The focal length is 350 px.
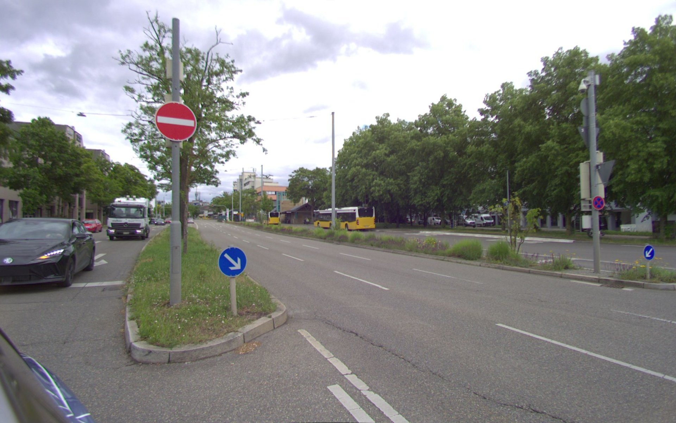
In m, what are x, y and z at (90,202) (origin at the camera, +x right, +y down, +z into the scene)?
(-39.93, -1.32, 57.82)

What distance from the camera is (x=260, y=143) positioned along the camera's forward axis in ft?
41.7

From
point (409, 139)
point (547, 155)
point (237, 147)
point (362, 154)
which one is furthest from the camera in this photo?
point (362, 154)

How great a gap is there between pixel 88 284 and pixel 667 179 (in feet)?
103

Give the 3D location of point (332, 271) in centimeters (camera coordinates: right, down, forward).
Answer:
(1, 193, 1137)

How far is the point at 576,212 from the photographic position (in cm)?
2988

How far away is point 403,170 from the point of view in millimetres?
44269

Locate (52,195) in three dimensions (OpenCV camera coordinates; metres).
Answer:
(-29.78, -1.51, 37.32)

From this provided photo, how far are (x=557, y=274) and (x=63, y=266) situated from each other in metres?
13.5

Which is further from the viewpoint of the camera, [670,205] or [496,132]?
[496,132]

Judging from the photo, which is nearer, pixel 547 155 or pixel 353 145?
pixel 547 155

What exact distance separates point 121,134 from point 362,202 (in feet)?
106

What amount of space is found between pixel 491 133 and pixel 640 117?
14.9 metres

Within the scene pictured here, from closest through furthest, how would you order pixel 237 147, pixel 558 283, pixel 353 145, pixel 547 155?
pixel 558 283, pixel 237 147, pixel 547 155, pixel 353 145

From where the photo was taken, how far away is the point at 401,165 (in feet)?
148

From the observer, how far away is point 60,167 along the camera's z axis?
40.1 meters

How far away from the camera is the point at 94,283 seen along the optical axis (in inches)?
347

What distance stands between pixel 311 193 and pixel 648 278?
69325mm

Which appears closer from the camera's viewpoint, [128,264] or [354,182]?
[128,264]

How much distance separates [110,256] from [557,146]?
99.0ft

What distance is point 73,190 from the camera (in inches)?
1872

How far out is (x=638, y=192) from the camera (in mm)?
23362

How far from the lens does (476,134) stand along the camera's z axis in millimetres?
36505
